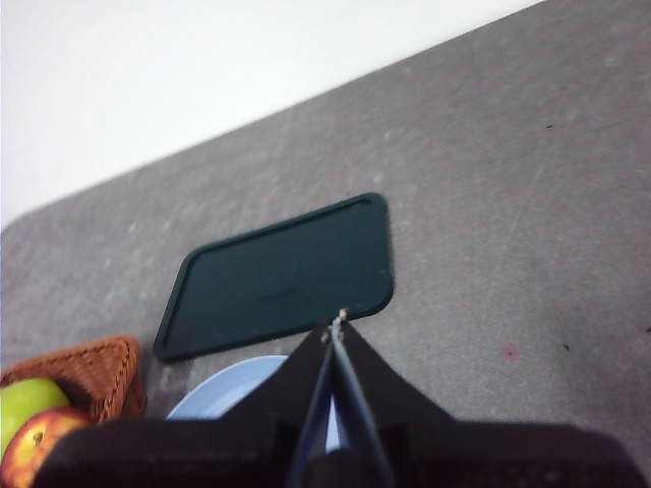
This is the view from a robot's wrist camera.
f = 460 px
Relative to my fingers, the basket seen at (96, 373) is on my left.
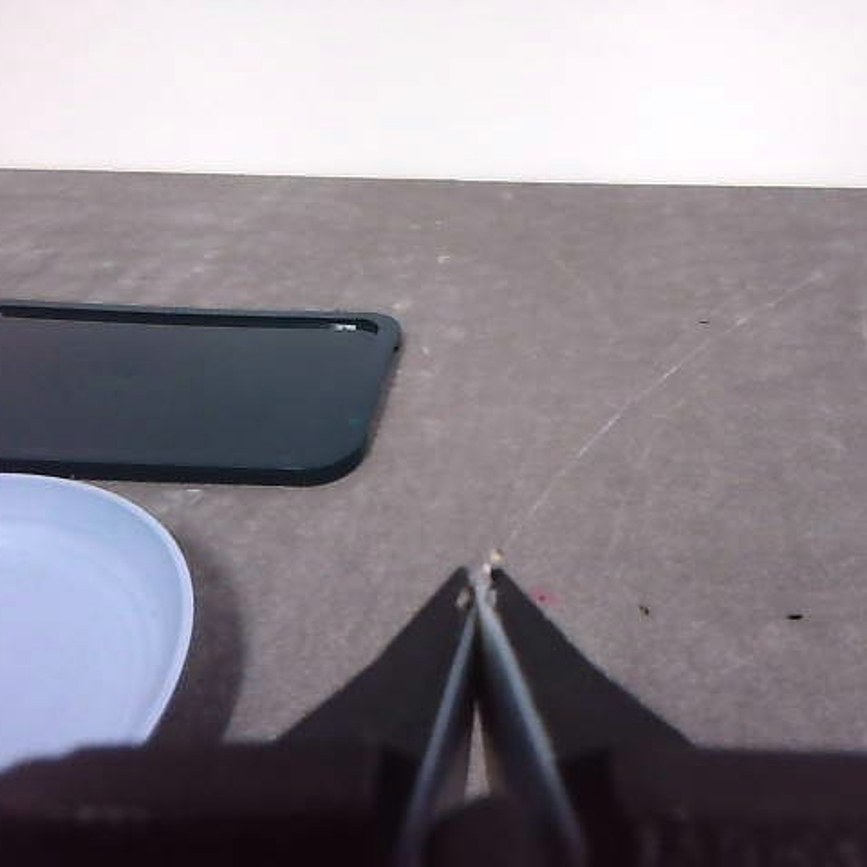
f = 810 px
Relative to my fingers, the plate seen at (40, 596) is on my left.
